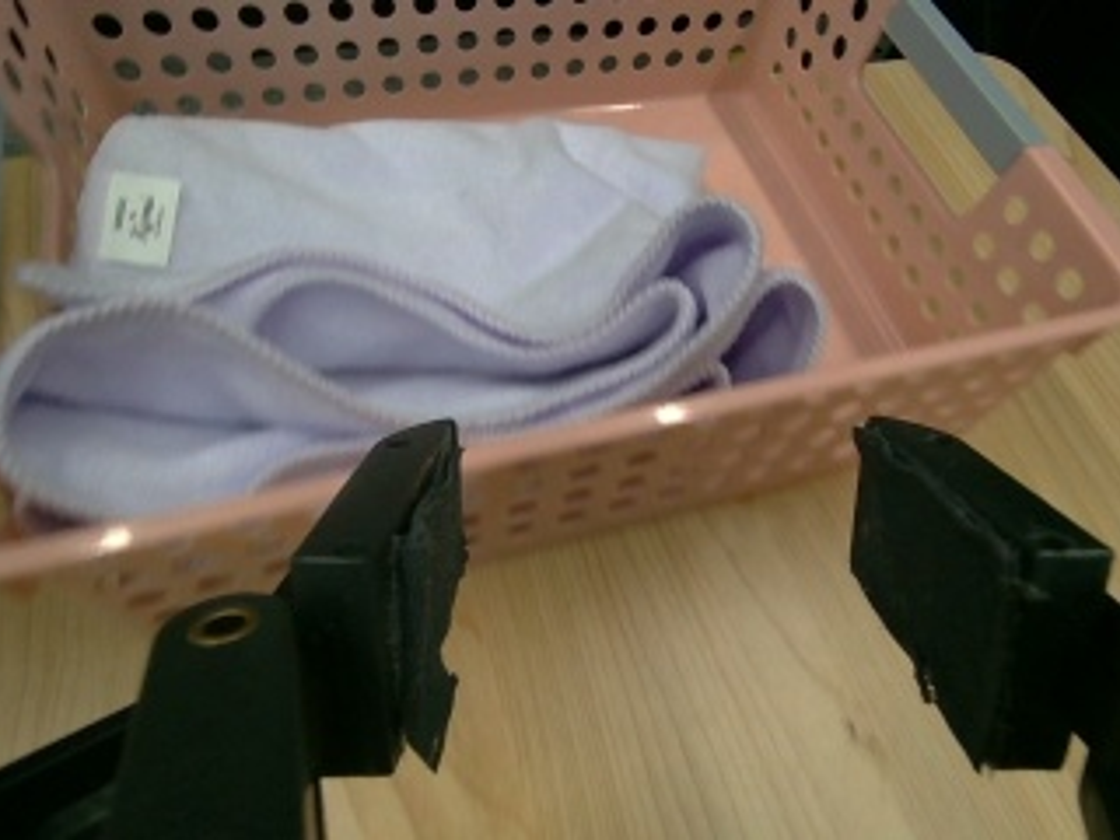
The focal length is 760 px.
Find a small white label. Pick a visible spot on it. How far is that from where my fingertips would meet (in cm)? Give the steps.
Where the fingertips would meet: pixel (653, 464), depth ~ 11.2 cm
Small white label: pixel (138, 218), depth ~ 22.4 cm
Ahead = object depth - fingertip depth = 22.4 - 11.2 = 11.2 cm
Right of the fingertips ~ -14.4 cm
Down from the fingertips ~ -6.6 cm
Total distance = sqrt(ahead**2 + right**2 + down**2) = sqrt(11.2**2 + (-14.4)**2 + (-6.6)**2) = 19.4 cm
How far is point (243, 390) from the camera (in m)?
0.17
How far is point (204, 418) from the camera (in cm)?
17.0
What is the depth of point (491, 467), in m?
0.16
